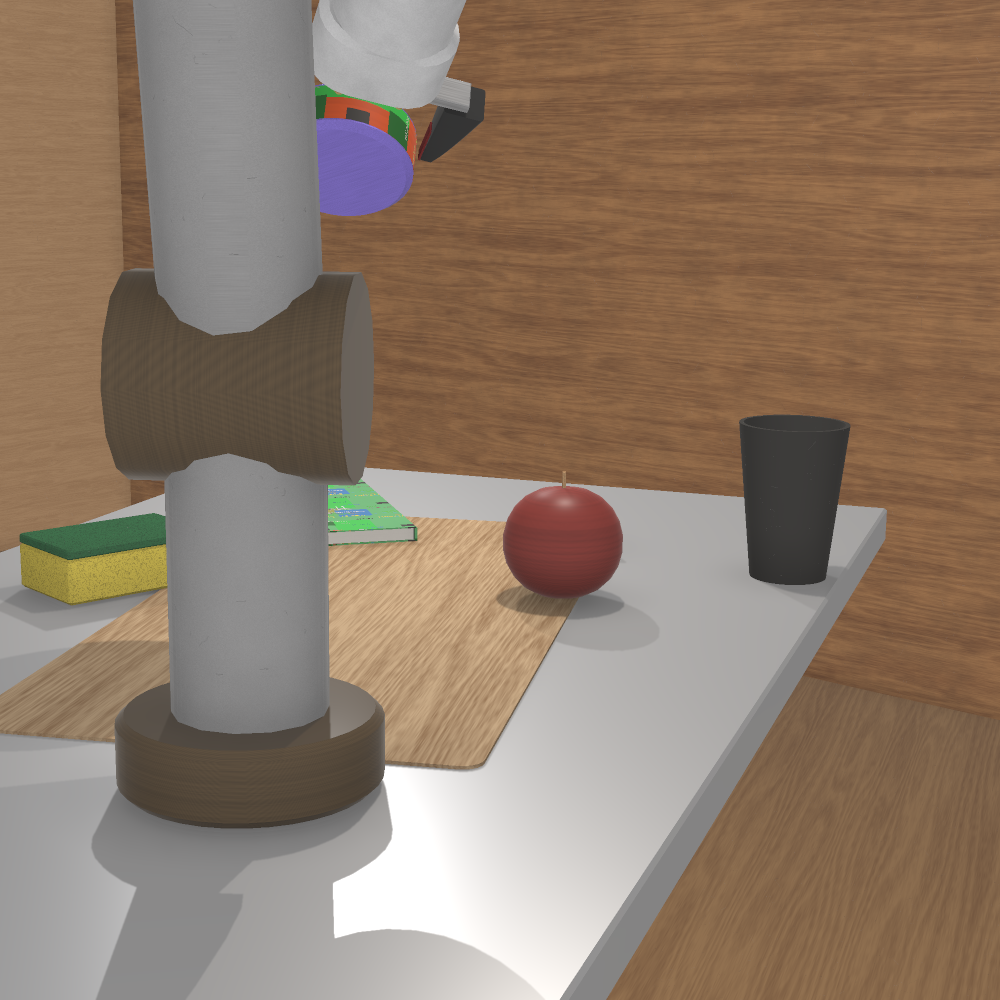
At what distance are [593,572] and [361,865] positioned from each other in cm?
41.3

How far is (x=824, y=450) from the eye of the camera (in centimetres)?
114.1

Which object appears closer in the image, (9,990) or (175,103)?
(9,990)

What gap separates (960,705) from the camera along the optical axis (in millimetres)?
3523

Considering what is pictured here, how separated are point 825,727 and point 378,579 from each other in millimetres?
2402

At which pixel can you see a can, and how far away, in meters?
(362, 153), 0.994 meters

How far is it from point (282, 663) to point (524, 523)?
36.2 cm

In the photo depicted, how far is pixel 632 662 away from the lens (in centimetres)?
98.8

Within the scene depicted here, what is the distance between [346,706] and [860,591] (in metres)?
2.958

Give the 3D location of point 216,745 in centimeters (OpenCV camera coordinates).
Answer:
(-12.1, 10.5, 73.7)

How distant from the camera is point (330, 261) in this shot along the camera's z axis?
445.8cm

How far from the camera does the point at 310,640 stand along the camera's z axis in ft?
2.496

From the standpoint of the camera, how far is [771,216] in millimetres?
3629

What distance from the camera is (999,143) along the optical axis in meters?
3.296

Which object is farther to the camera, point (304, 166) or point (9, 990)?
point (304, 166)

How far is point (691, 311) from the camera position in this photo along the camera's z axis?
3.789 meters

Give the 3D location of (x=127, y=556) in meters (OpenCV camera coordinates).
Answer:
(-0.238, 0.036, 1.106)
